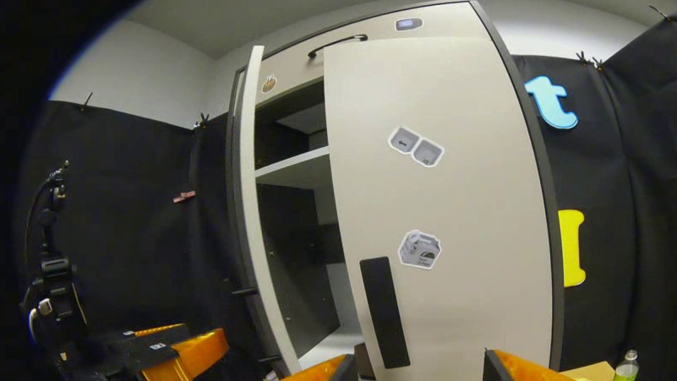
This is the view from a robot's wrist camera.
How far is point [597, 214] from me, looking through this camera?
26.5 in
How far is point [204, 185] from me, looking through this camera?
52.4 in
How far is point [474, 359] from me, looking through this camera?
10.7 in
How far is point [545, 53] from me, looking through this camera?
34.2 in
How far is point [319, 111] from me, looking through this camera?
24.3 in
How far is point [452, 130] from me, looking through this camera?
12.7 in
